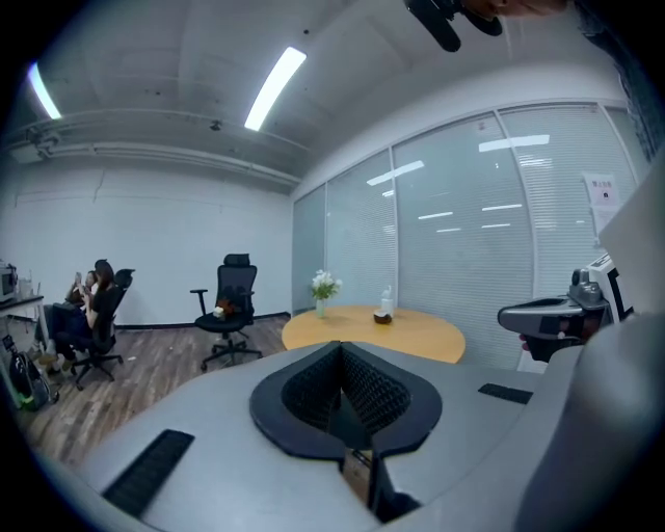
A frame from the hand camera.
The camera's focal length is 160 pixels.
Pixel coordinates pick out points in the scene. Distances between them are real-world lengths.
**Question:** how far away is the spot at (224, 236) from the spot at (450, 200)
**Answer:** The spot at (450, 200) and the spot at (224, 236) are 10.2ft apart.

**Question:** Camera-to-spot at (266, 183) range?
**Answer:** The spot at (266, 183) has a depth from the camera of 9.2ft.

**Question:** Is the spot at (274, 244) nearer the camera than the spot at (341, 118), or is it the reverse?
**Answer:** Of the two, the spot at (274, 244) and the spot at (341, 118), the one nearest the camera is the spot at (341, 118).

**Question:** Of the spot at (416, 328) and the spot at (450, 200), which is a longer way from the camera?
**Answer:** Out of the spot at (416, 328) and the spot at (450, 200), the one further from the camera is the spot at (450, 200).

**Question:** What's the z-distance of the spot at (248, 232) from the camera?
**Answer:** The spot at (248, 232) sits 8.6ft from the camera.

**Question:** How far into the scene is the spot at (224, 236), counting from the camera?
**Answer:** The spot at (224, 236) is at a depth of 7.7ft.

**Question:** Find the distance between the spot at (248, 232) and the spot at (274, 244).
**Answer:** Going straight from the spot at (248, 232) to the spot at (274, 244) covers 1.8ft.

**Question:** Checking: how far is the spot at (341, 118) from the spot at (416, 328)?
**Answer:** Between the spot at (341, 118) and the spot at (416, 328), the distance is 9.5ft.

